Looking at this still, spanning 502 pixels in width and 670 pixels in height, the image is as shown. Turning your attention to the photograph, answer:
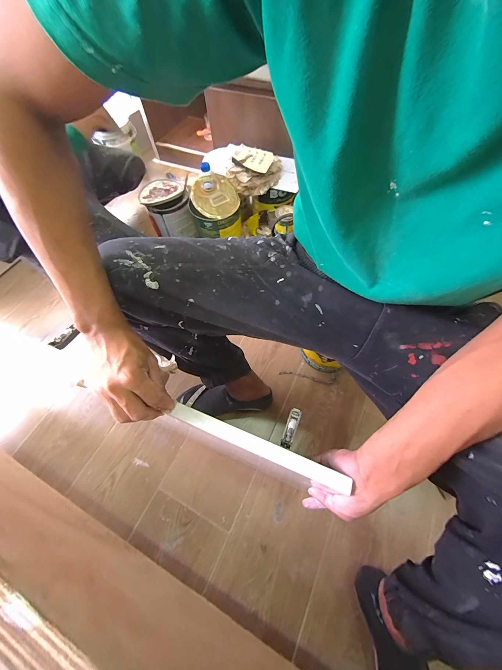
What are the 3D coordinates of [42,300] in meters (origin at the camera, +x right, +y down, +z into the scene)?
(-0.732, -0.121, 0.864)

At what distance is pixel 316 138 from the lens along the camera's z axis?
184 mm

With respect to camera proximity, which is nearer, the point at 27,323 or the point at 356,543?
the point at 356,543

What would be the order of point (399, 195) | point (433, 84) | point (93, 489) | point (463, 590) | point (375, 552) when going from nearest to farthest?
point (433, 84) → point (399, 195) → point (463, 590) → point (375, 552) → point (93, 489)

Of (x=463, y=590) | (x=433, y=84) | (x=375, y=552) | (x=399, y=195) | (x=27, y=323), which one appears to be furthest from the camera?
(x=27, y=323)

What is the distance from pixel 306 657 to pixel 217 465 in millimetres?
364

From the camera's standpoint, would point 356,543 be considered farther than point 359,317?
Yes

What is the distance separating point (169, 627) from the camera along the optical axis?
288 mm

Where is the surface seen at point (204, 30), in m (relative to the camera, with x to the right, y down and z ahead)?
(-0.032, -0.209, 0.169)

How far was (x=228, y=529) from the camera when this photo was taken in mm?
555

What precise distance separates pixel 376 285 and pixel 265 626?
66.0 centimetres

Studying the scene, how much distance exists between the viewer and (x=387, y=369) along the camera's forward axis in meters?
0.327

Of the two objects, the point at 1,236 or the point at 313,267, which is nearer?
the point at 313,267

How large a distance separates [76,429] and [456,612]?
0.809 metres

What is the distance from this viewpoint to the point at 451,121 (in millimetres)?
153

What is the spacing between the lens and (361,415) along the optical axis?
0.668 m

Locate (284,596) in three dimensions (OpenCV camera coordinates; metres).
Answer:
(0.069, 0.533, 0.502)

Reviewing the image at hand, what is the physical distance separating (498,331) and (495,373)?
0.044 m

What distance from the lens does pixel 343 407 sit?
674mm

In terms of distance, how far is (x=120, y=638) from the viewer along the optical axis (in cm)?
23.8

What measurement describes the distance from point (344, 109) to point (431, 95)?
50 millimetres

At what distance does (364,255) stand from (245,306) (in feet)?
0.515

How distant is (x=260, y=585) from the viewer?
509mm
